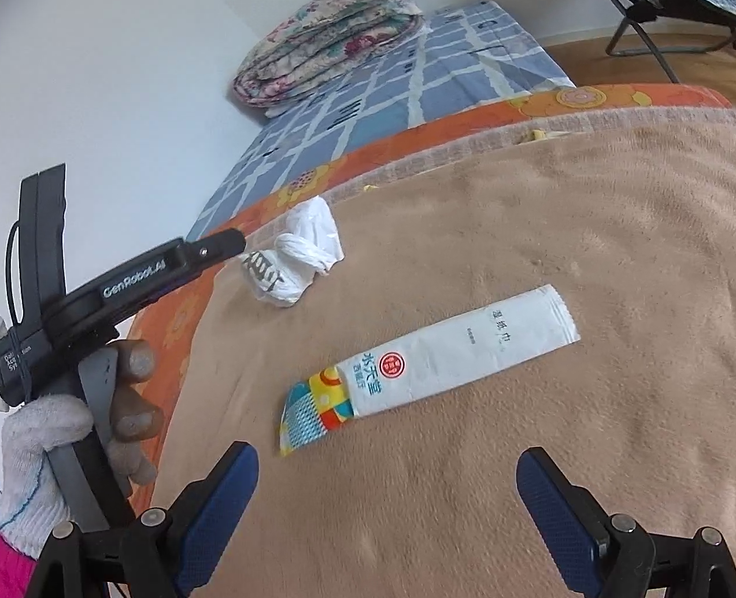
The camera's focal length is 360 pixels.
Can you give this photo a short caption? Gripper above a packet on a bed
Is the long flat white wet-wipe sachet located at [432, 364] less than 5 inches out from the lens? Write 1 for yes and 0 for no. 0
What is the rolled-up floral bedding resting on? A blue patterned sheet
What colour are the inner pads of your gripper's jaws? The inner pads are dark blue.
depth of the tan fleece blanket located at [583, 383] about 5.8 inches
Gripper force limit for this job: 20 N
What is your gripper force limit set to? 20 N
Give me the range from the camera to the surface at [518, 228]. about 8.8 inches
